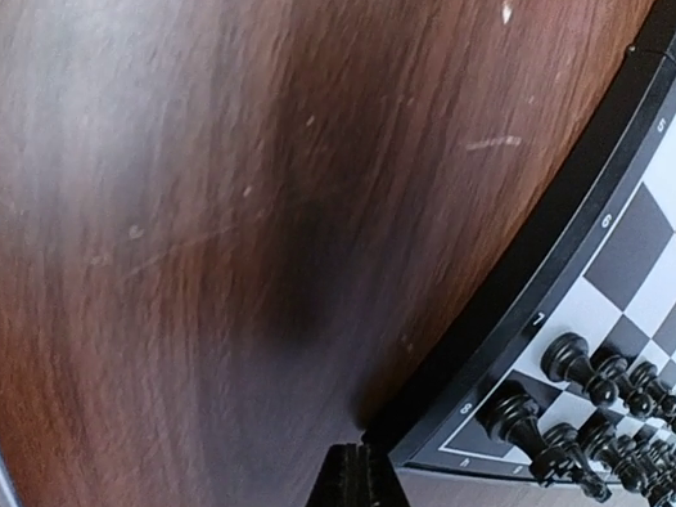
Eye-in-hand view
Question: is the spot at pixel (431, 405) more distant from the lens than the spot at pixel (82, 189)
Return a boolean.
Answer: True

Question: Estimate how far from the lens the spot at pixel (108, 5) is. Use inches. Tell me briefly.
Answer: Roughly 2.5 inches from the viewpoint.

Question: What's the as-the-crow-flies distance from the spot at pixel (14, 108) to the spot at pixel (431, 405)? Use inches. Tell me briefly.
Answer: Roughly 4.9 inches.

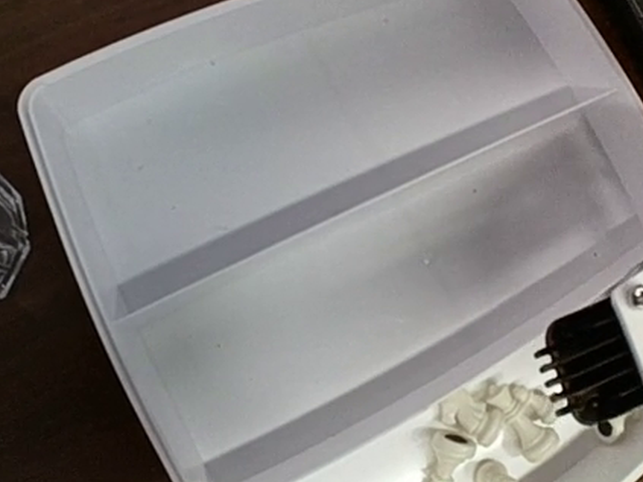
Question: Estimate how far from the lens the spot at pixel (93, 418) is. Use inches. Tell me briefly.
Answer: Roughly 7.7 inches from the viewpoint.

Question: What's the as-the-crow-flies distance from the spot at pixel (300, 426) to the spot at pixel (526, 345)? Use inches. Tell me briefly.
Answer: Roughly 4.4 inches.

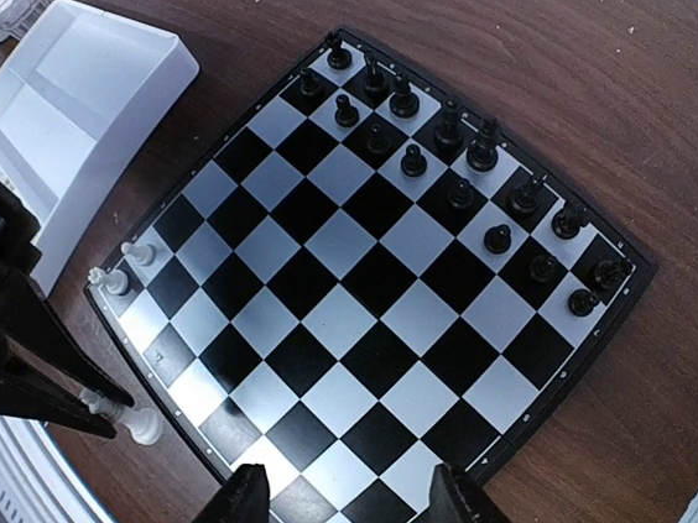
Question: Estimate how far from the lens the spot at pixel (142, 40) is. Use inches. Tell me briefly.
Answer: Roughly 12.8 inches from the viewpoint.

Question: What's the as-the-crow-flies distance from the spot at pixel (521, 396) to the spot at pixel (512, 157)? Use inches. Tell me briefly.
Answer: Roughly 5.6 inches.

